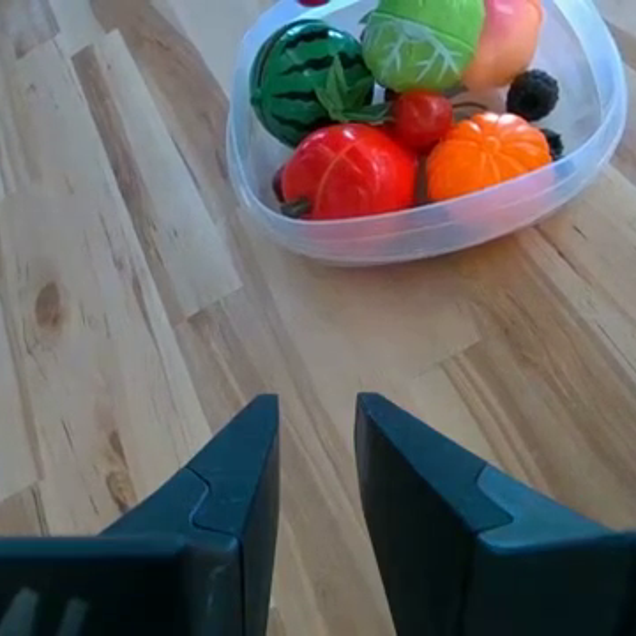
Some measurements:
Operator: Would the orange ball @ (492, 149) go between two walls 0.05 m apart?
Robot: Yes.
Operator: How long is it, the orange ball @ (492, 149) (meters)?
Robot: About 0.051 m.
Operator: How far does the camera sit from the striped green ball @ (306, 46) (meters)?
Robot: About 0.282 m.
